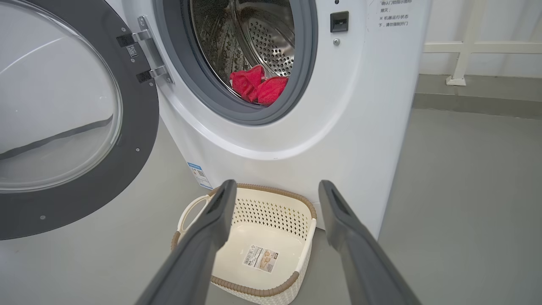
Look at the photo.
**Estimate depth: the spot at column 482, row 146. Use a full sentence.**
The distance from the camera to the spot at column 482, row 146 comes out to 616 millimetres.

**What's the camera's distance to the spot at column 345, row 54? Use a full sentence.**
The distance from the camera to the spot at column 345, row 54 is 262 millimetres.

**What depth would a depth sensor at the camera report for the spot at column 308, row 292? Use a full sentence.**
The distance from the camera to the spot at column 308, row 292 is 414 millimetres.

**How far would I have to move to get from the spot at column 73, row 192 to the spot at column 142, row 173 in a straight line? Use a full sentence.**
The segment joining the spot at column 73, row 192 and the spot at column 142, row 173 has a length of 500 millimetres.

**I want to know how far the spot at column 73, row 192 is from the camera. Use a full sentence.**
From the lens, the spot at column 73, row 192 is about 381 millimetres away.

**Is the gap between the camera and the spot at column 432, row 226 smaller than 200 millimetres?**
no

